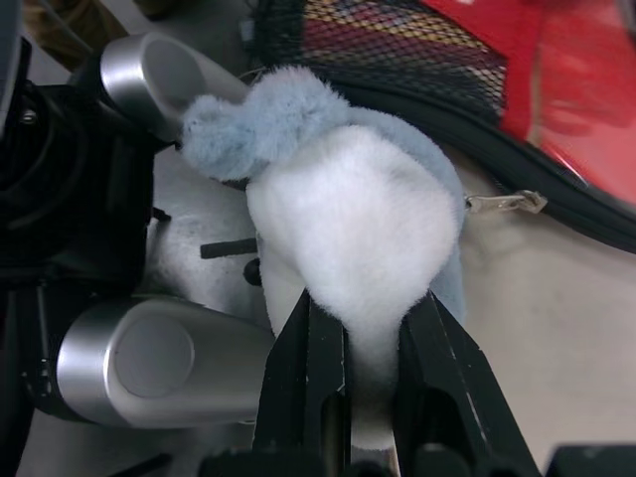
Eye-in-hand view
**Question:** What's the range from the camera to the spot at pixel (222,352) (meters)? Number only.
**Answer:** 0.332

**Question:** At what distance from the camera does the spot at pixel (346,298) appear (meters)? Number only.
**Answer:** 0.070

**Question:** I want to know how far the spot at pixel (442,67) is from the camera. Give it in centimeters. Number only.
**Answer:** 18.1

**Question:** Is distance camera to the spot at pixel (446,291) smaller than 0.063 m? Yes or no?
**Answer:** no

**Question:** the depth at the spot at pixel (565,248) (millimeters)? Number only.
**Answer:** 182

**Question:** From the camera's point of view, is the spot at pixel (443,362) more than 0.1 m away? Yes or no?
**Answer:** no

